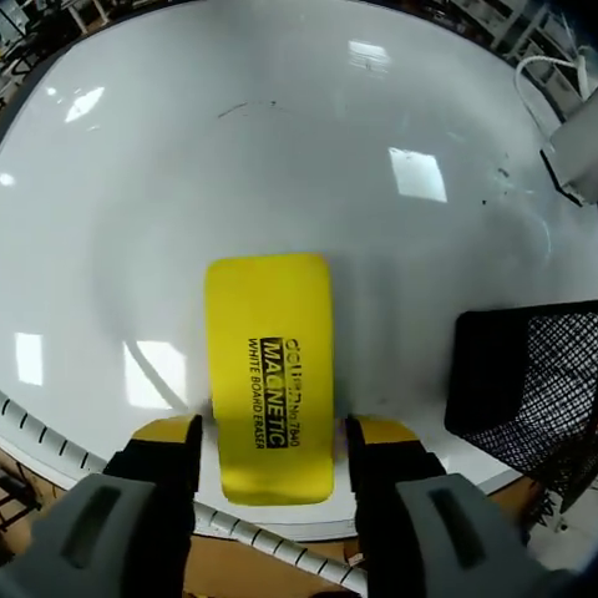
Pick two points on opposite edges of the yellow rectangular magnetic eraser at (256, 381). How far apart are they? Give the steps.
Actual size ~ 4.3 cm
Edge pixels: (212, 384), (331, 377)
Size in pixels = sqrt((331 - 212)**2 + (384 - 377)**2) = 119 px
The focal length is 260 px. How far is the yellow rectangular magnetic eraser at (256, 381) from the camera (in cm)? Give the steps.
Depth = focal length * actual size / size in pixels = 260 * 4.3 / 119 = 9.4 cm
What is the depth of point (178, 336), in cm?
12.5
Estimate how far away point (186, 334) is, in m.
0.126
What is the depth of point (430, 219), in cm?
12.9
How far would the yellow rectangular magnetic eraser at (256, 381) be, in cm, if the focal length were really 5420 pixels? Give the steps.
Depth = focal length * actual size / size in pixels = 5420 * 4.3 / 119 = 195.8 cm
